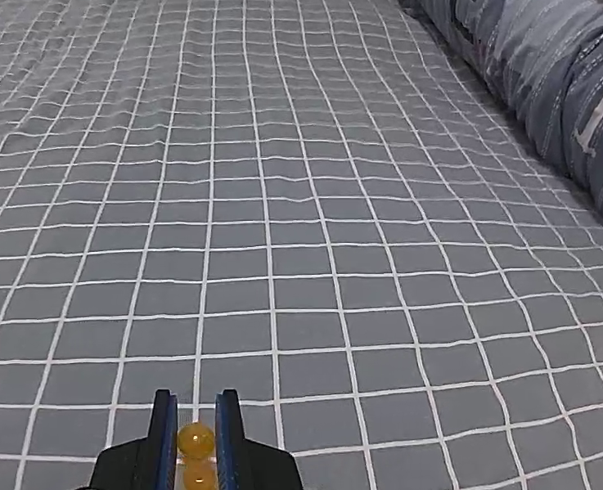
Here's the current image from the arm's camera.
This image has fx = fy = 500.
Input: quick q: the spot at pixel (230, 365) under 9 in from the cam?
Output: no
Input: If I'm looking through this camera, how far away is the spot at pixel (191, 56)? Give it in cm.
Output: Close to 72.4 cm.
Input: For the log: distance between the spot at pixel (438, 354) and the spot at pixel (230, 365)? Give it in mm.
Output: Estimated: 145 mm.
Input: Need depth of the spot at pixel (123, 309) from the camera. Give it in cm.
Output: It's about 34.1 cm away.
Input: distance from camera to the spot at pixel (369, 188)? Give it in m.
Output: Depth: 0.503 m.
